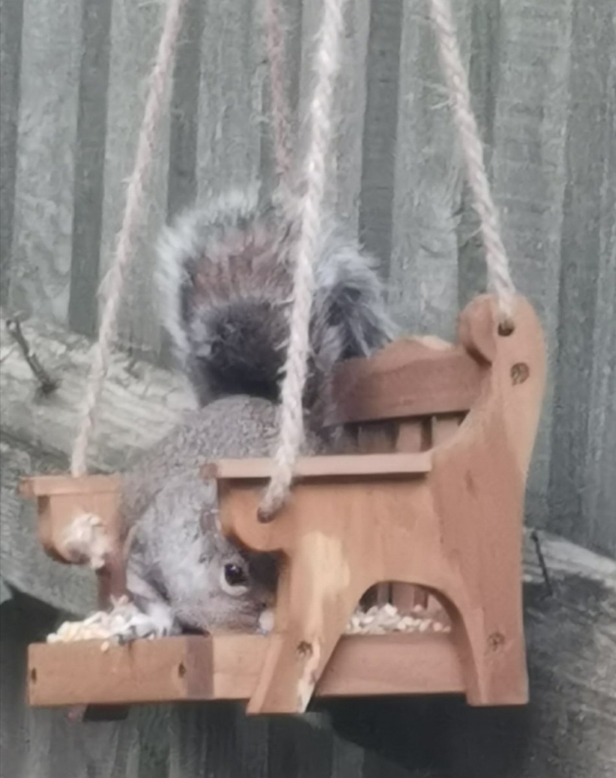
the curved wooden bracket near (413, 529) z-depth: 1.036m
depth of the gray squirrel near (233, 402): 1.154m
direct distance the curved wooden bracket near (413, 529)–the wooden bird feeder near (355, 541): 0.024m
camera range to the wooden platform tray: 1.019m
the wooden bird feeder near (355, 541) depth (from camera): 1.032m
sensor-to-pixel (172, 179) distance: 1.388m
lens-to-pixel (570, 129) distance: 1.125m
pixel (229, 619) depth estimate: 1.082m
